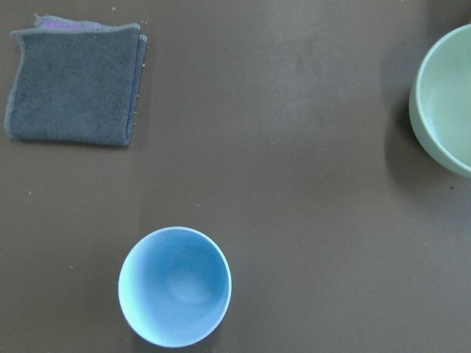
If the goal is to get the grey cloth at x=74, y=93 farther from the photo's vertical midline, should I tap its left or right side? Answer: right
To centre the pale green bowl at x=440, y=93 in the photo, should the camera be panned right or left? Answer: right
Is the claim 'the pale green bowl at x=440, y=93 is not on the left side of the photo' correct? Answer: yes
